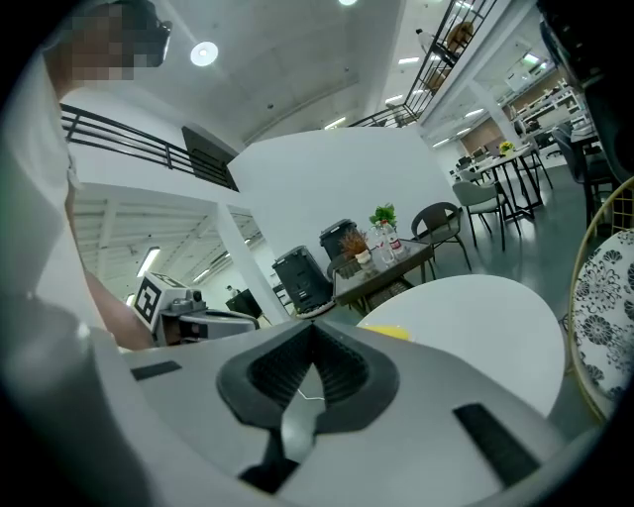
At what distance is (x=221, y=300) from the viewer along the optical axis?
463.4cm

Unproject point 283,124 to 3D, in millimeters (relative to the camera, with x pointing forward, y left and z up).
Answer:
(4553, 1188, 4709)

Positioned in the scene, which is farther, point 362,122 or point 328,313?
point 362,122

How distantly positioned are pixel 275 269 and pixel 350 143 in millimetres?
2794

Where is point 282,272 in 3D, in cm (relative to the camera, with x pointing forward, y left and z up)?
(234.9, 52.6, -35.7)

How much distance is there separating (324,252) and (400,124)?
5054mm

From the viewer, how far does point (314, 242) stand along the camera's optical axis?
2.757 meters

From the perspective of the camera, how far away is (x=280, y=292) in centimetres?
349.3

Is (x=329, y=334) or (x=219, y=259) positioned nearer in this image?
(x=329, y=334)

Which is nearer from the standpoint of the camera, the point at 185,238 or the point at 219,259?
the point at 185,238

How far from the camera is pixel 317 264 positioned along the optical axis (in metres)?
2.490

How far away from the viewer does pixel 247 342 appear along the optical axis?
2.48 inches

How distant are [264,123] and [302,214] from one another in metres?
4.500

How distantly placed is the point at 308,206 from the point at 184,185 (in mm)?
2050

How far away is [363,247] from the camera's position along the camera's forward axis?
1093 mm

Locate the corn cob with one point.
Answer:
(391,333)

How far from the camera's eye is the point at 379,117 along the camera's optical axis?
387.3 cm

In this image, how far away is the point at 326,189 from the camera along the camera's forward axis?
2675 mm
